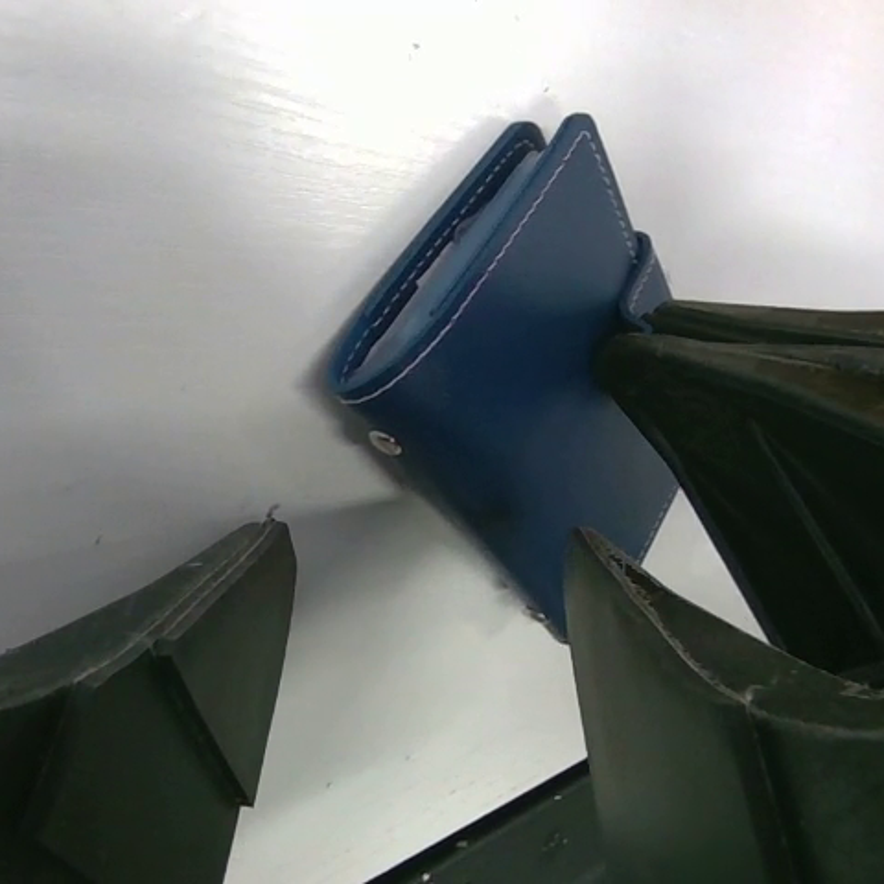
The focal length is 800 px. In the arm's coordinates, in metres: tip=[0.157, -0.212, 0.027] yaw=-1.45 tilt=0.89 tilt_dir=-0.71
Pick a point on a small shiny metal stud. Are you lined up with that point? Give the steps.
Small shiny metal stud: pixel (389, 444)
Where the gripper would land if lowered straight down: (355, 504)
Gap right in the image ≈ 0.001 m
Gap up in the image ≈ 0.016 m
Image right, in the arm's axes = (cos(yaw), sin(yaw)) = (cos(-1.45), sin(-1.45)) = (0.121, -0.993)
Image up, in the arm's axes = (-sin(yaw), cos(yaw)) = (0.993, 0.121)
Move = gap right * image right + gap up * image up = 0.001 * (0.121, -0.993) + 0.016 * (0.993, 0.121) = (0.016, 0.001) m
New position = tip + move = (0.157, -0.212) + (0.016, 0.001) = (0.173, -0.211) m
Distance to move = sqrt(0.016^2 + 0.001^2) = 0.016 m
Lined up (within 0.02 m)? 0.016 < 0.02, so yes
